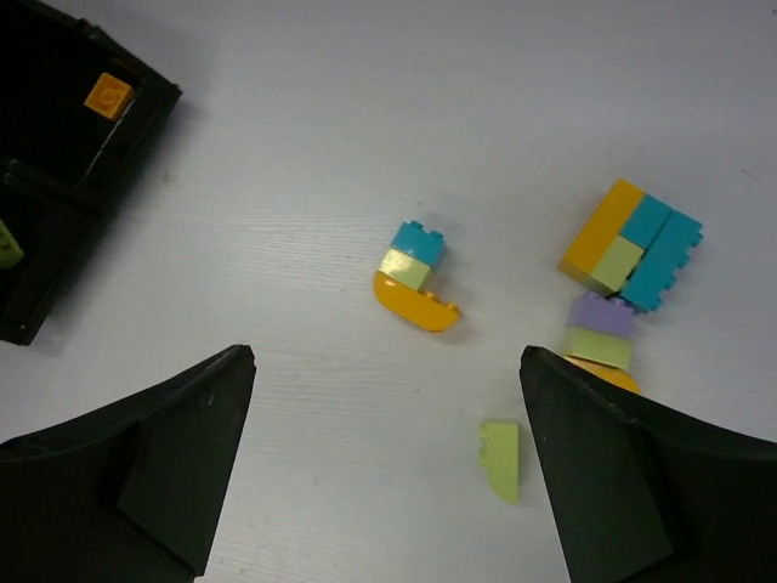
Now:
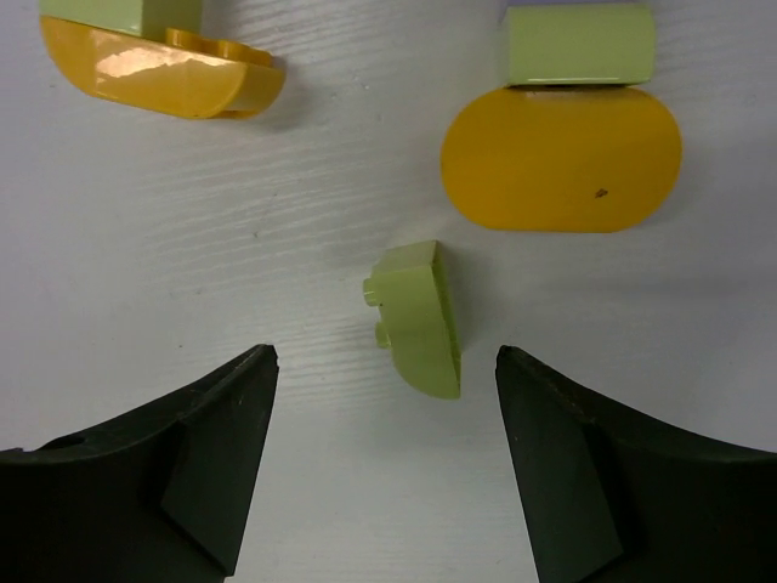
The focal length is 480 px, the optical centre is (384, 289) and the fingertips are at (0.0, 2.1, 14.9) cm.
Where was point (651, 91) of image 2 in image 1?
[629, 374]
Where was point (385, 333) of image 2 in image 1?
[484, 457]
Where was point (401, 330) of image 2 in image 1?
[494, 457]
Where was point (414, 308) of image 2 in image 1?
[505, 446]
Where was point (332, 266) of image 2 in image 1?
[455, 418]
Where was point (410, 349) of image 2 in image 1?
[497, 469]
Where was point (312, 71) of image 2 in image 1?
[474, 321]
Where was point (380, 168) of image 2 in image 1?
[496, 375]
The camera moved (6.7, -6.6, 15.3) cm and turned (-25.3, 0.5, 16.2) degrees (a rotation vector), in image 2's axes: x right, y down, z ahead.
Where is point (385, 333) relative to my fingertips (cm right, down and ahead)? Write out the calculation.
Match in image 1: (484, 457)
Lens distortion: small
With the camera's turn undone = (484, 457) rotated by (25.3, -0.5, -16.2) degrees = (488, 209)
Disparity in y = 209 - 333 = -124 px
Pixels from centre = 209 - 289 = -80 px
Depth = (focal length · move down - pixels from centre · move ahead) / disparity = (480 · (-6.6) - (-80) · 15.3) / (-124) = (-3168 - (-1224)) / (-124) = -1944 / (-124) = 15.7 cm
Right of the camera = (x - centre x) · depth / focal length = (385 - 384) · 15.7 / 480 = 0.0 cm
Down from the camera = (y - centre y) · depth / focal length = (333 - 289) · 15.7 / 480 = 1.4 cm
Offset = (right, down, depth) - fingertips = (0.0, 1.4, 15.7) - (0.0, 2.1, 14.9) = (0.0, -0.7, 0.8) cm
Would the fingertips close on that exact spot? maybe
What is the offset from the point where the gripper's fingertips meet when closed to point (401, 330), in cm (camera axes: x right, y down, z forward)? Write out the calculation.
Match in image 1: (494, 457)
Lens distortion: small
With the camera's turn undone = (494, 457) rotated by (25.3, -0.5, -16.2) degrees = (497, 206)
Disparity in y = 206 - 330 = -124 px
Pixels from centre = 206 - 289 = -83 px
Depth = (focal length · move down - pixels from centre · move ahead) / disparity = (480 · (-6.6) - (-83) · 15.3) / (-124) = (-3168 - (-1269.9)) / (-124) = -1898.1 / (-124) = 15.3 cm
Right of the camera = (x - centre x) · depth / focal length = (401 - 384) · 15.3 / 480 = 0.5 cm
Down from the camera = (y - centre y) · depth / focal length = (330 - 289) · 15.3 / 480 = 1.3 cm
Offset = (right, down, depth) - fingertips = (0.5, 1.3, 15.3) - (0.0, 2.1, 14.9) = (0.5, -0.8, 0.4) cm
Would the fingertips close on that exact spot? maybe
